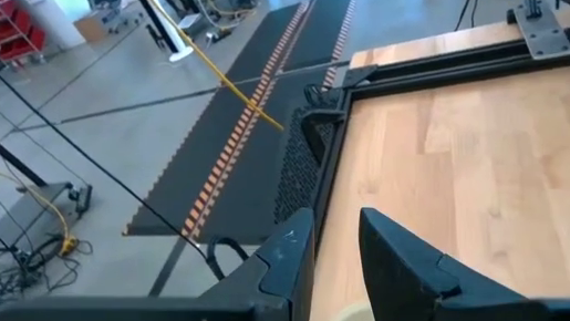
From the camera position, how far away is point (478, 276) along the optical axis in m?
0.062

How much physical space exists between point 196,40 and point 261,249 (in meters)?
4.415

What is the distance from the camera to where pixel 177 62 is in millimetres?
3848

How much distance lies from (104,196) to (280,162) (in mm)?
1857

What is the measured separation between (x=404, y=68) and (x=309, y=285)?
60.4 cm

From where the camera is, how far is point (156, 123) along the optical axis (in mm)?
2981

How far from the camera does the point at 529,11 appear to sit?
0.592 metres

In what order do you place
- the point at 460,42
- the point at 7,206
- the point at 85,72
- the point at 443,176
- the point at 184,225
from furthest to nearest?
the point at 85,72
the point at 7,206
the point at 184,225
the point at 460,42
the point at 443,176

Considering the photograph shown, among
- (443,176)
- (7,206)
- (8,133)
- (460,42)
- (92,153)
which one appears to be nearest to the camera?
(443,176)

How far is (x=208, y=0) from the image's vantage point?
436.5 centimetres

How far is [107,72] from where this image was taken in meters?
4.553

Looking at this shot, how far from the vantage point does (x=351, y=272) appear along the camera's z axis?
0.400 metres

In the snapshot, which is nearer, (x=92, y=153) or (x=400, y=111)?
(x=400, y=111)

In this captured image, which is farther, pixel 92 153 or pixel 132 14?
pixel 132 14

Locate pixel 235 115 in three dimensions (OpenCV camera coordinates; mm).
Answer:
(-349, -317, 2577)

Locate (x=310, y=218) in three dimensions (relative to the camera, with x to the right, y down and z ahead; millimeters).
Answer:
(7, 16, 98)

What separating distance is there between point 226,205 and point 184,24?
3.218 meters

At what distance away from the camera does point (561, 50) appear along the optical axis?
19.48 inches

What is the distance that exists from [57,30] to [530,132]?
272.14 inches

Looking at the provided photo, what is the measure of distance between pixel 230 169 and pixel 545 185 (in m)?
1.820

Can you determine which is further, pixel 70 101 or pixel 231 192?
pixel 70 101

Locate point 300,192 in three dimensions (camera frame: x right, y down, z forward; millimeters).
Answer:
(41, 82, 928)

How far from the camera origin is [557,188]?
0.374 metres
